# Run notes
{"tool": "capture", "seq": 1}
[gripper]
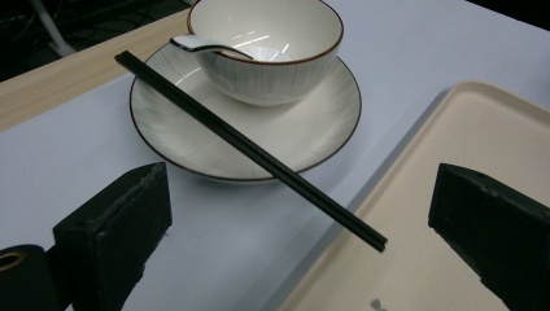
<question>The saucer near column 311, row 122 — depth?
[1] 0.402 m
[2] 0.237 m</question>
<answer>2</answer>
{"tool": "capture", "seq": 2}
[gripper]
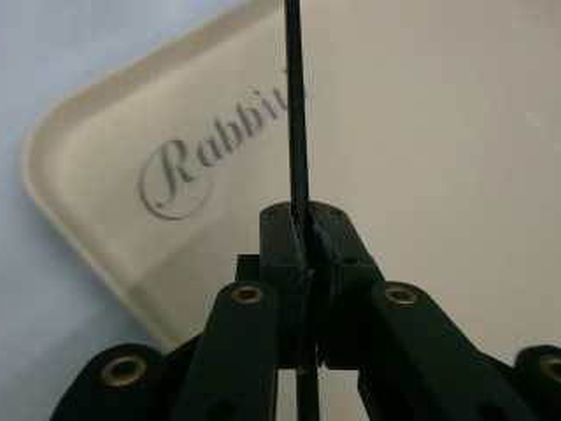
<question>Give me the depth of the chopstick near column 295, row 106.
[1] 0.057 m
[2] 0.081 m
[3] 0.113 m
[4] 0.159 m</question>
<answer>3</answer>
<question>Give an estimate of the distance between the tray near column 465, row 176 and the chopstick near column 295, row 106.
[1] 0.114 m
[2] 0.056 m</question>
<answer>1</answer>
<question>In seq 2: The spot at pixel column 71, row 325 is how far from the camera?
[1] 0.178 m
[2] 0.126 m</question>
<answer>2</answer>
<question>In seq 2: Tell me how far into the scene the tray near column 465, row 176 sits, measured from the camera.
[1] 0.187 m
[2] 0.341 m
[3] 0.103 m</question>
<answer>1</answer>
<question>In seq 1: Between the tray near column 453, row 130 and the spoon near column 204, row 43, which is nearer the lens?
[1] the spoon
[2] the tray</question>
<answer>1</answer>
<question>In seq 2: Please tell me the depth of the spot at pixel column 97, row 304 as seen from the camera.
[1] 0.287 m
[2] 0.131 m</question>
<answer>2</answer>
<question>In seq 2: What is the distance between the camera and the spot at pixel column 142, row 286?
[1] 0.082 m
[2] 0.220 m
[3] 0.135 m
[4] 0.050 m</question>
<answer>3</answer>
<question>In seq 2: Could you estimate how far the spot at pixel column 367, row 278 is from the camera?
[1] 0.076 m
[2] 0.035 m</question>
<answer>1</answer>
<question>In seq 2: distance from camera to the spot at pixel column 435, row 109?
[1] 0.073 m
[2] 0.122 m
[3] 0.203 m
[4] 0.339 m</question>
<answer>3</answer>
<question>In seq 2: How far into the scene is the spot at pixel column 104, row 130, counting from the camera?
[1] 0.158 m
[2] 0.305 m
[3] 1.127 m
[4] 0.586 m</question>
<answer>1</answer>
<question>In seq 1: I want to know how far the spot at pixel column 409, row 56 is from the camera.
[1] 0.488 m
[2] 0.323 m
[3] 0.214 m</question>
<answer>2</answer>
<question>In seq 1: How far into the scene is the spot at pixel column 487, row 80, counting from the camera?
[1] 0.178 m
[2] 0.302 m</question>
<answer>2</answer>
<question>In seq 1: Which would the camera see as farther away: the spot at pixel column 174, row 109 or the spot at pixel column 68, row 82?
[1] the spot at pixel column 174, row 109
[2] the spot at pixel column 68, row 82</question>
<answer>2</answer>
